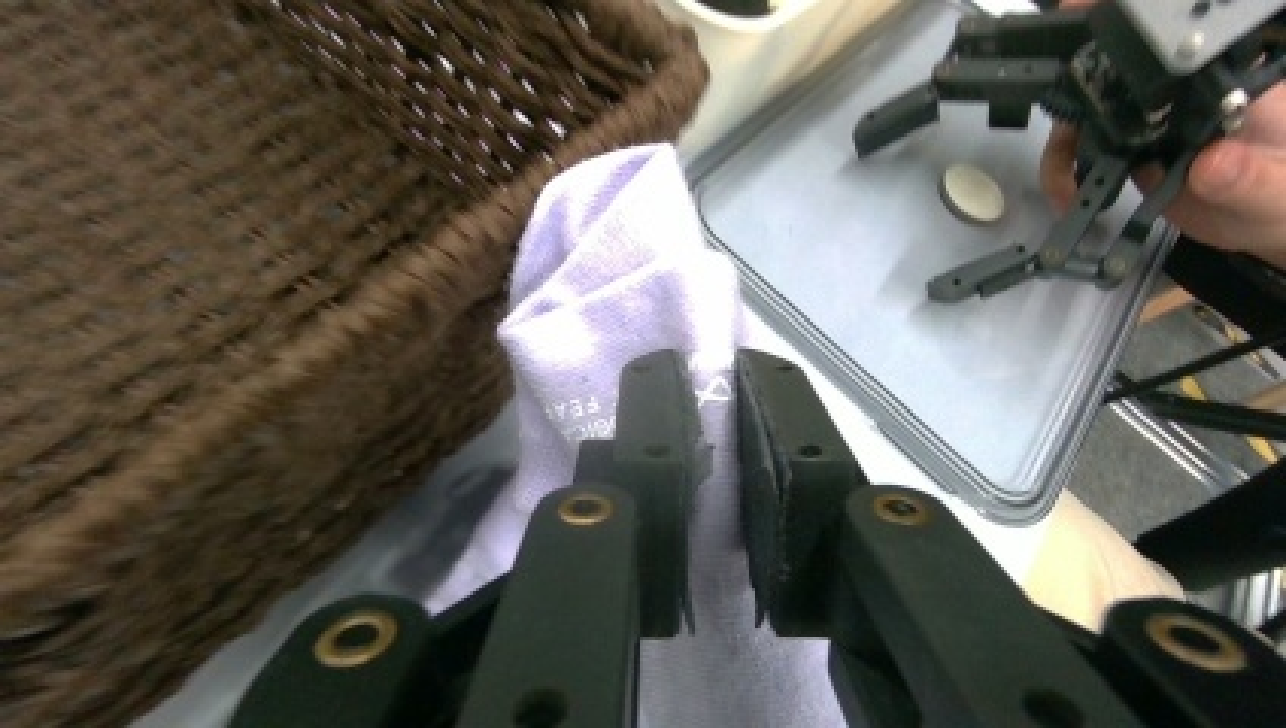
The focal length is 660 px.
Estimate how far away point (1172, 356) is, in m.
1.317
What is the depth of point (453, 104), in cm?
20.2
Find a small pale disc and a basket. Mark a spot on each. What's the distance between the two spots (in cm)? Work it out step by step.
Small pale disc: pixel (972, 192), depth ≈ 32.8 cm
Basket: pixel (228, 229), depth ≈ 21.4 cm
Offset in the image plane ≈ 30.3 cm
Depth offset = 32.8 - 21.4 = 11.4 cm
Distance = √(offset in the image plane² + depth offset²) = √(30.3² + 11.4²) = 32.4 cm
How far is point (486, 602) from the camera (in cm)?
6.9
